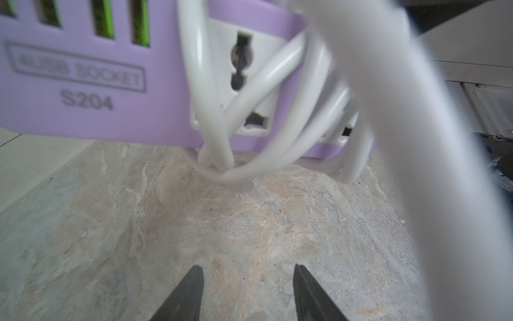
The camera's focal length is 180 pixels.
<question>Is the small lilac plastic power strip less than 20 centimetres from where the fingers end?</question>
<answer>Yes</answer>
